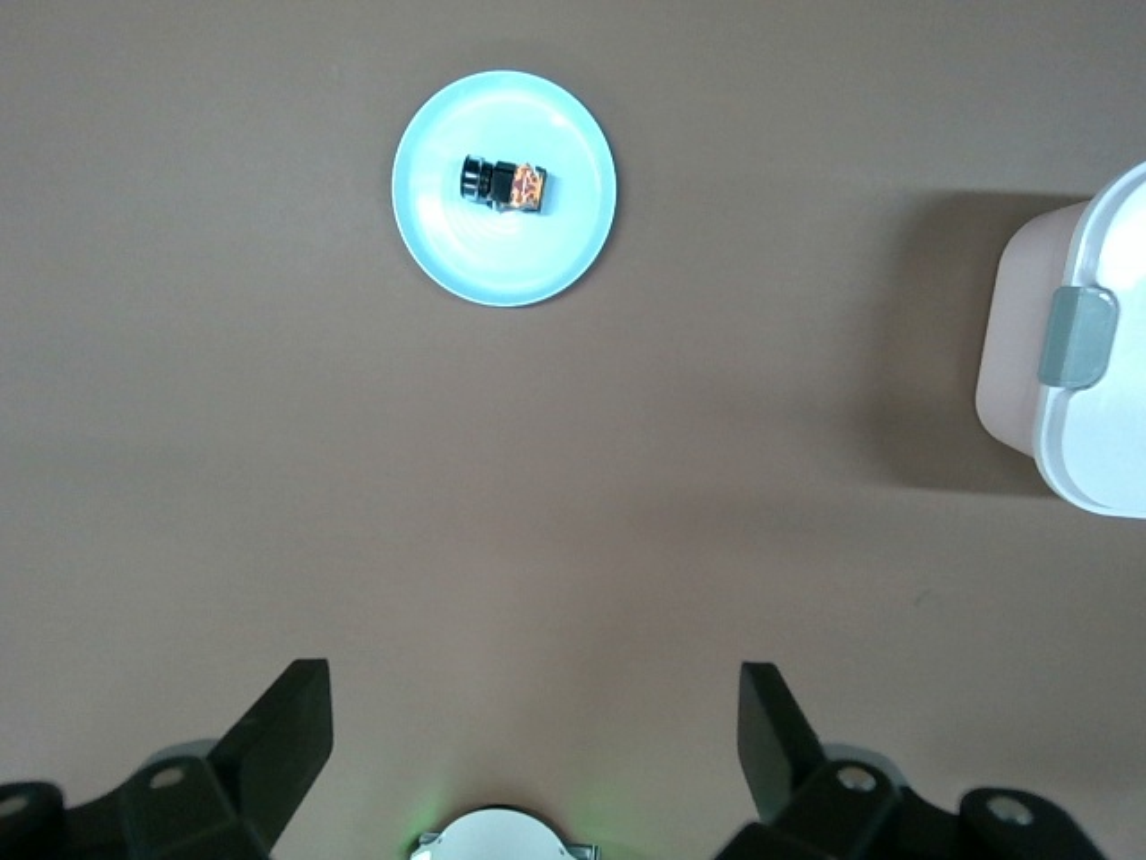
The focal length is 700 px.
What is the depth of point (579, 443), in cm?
62.7
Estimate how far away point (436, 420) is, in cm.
62.7
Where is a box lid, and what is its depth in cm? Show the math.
Location: (1093, 371)
Opposite edges: (1090, 206), (1090, 509)
Apparent size = 509 - 206 = 303 px
Real size: about 20.0 cm
Depth = focal length * real size / apparent size = 700 * 20.0 / 303 = 46.2 cm
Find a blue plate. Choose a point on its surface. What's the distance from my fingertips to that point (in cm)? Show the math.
Where the fingertips would meet: pixel (535, 700), depth: about 16.4 cm
Blue plate: pixel (495, 258), depth: about 59.0 cm
Forward = object depth - fingertip depth = 59.0 - 16.4 = 42.6 cm
Right of the fingertips: about -6.1 cm
Down from the fingertips: about -21.4 cm
Distance = sqrt(forward^2 + right^2 + down^2) = sqrt(42.6^2 + (-6.1)^2 + (-21.4)^2) = 48.1 cm
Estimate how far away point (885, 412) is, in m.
0.612
